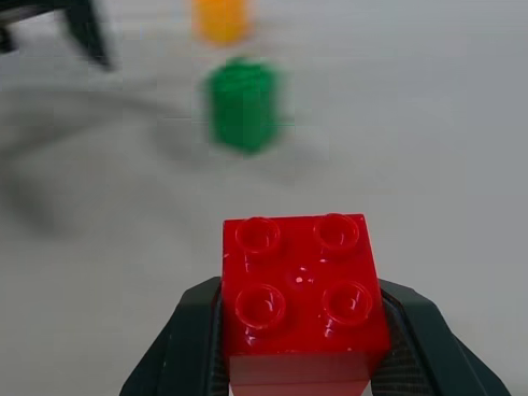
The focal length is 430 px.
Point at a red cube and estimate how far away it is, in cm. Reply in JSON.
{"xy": [307, 335], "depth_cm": 7.7}
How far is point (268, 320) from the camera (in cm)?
7.7
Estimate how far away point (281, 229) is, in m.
0.088
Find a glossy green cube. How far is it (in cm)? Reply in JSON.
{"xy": [242, 87], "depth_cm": 22.1}
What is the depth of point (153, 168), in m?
0.237
